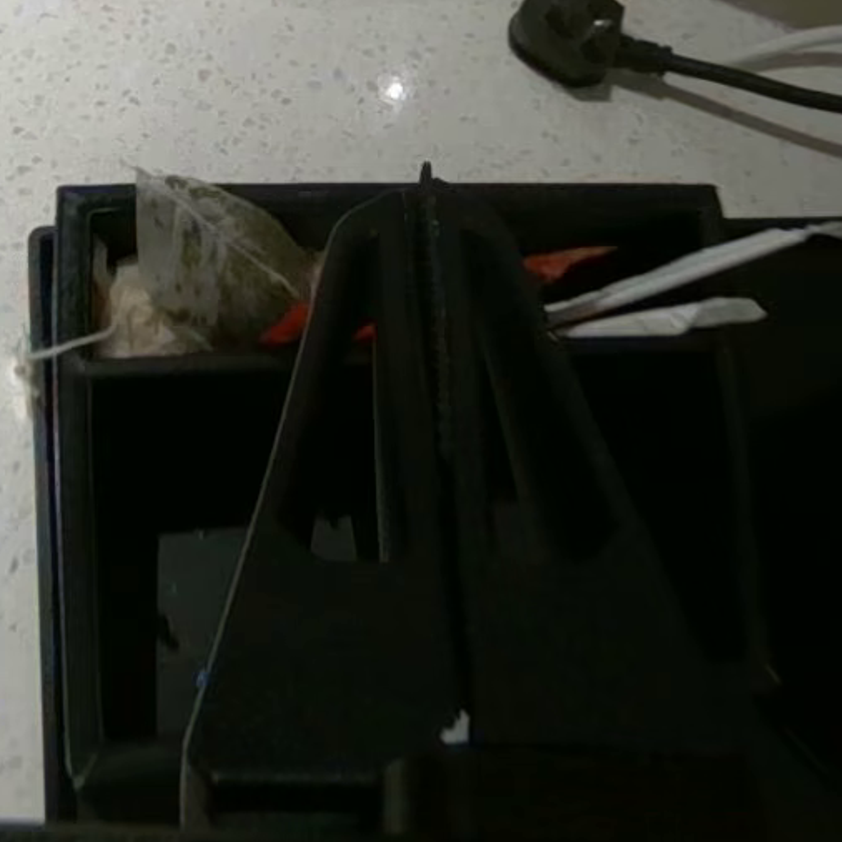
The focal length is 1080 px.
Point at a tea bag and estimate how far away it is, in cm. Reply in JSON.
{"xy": [225, 265], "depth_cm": 21.9}
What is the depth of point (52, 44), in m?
0.343
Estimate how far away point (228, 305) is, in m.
0.220
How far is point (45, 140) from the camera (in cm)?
32.7
